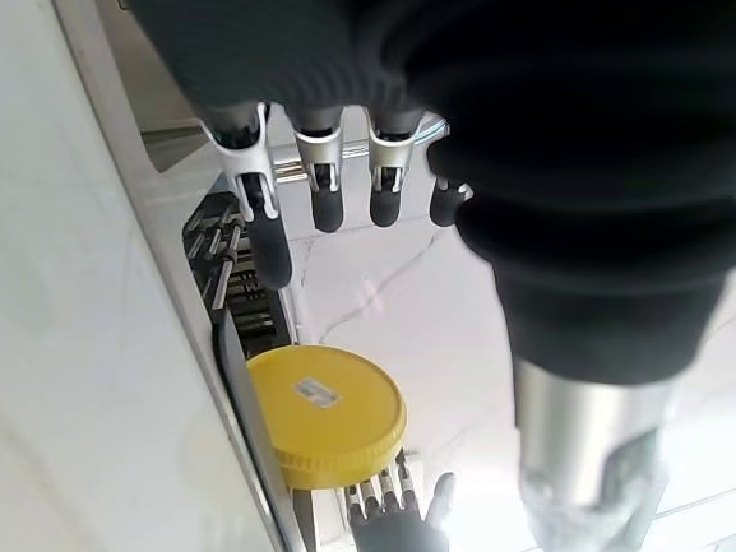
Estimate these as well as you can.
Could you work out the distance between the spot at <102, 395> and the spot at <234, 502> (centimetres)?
10.0 centimetres
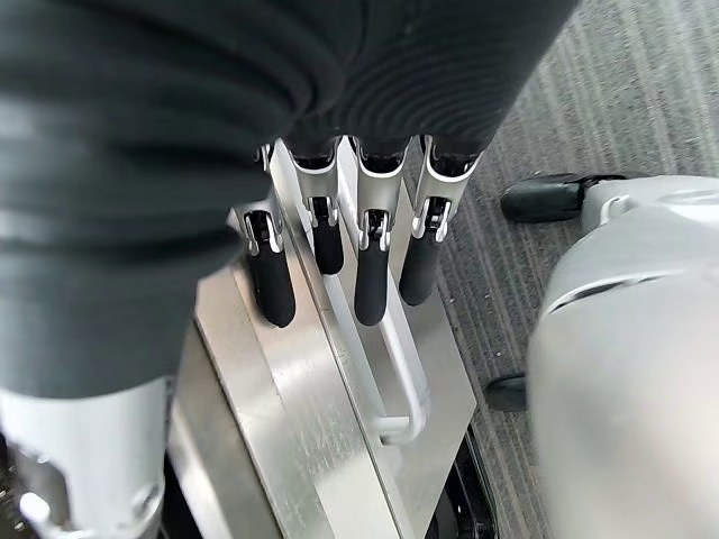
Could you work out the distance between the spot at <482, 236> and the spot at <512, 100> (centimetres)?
56.6 centimetres
